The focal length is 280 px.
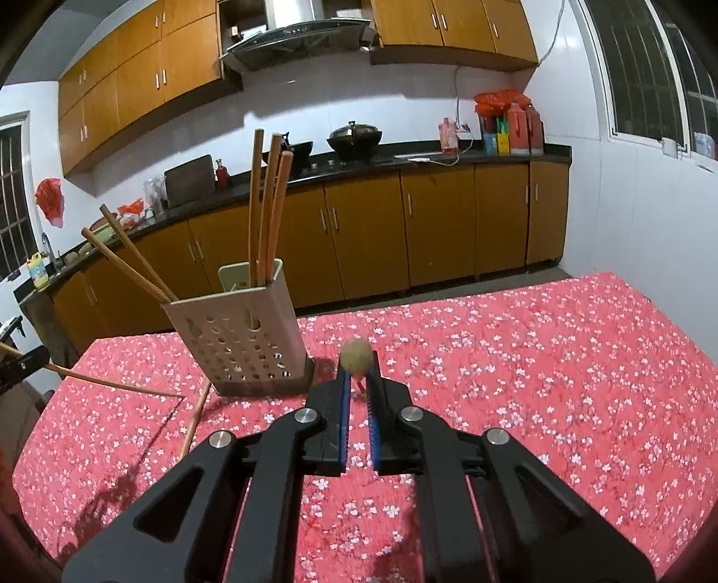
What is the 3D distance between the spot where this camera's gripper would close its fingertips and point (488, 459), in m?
0.08

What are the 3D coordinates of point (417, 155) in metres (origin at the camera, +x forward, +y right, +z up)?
(1.473, 0.349, 0.801)

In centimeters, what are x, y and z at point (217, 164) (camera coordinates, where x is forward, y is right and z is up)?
(157.9, -96.2, 86.7)

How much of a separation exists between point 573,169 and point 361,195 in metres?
1.38

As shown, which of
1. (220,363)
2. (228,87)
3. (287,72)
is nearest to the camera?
(220,363)

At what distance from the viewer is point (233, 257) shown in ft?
4.50

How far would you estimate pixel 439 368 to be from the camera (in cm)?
30.4

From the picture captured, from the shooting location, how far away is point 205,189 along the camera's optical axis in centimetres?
162.9

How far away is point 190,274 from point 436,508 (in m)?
1.67

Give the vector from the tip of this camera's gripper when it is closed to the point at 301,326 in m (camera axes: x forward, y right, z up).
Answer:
(0.282, -0.087, -0.017)

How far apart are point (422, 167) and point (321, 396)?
1360 mm

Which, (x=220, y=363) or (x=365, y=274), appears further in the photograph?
(x=365, y=274)

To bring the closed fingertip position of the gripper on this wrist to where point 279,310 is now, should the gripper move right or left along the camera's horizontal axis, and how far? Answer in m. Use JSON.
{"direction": "left", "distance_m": 0.073}

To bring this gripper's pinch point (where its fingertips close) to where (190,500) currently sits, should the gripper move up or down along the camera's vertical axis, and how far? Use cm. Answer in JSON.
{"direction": "down", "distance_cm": 1.8}

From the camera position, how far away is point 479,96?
147.9cm

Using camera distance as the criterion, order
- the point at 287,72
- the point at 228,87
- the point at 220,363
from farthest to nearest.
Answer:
the point at 287,72 > the point at 228,87 > the point at 220,363

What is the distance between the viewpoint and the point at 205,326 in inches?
9.66

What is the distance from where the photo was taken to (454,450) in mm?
62

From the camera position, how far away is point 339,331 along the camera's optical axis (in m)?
0.39

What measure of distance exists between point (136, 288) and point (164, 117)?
3.906ft

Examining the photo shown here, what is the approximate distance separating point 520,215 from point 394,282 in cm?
86.5

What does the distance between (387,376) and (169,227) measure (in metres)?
1.50

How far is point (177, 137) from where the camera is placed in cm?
146.3

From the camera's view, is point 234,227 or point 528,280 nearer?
point 234,227

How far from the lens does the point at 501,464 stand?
54 mm

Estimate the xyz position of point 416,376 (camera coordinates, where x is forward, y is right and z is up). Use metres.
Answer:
(0.299, 0.065, -0.096)
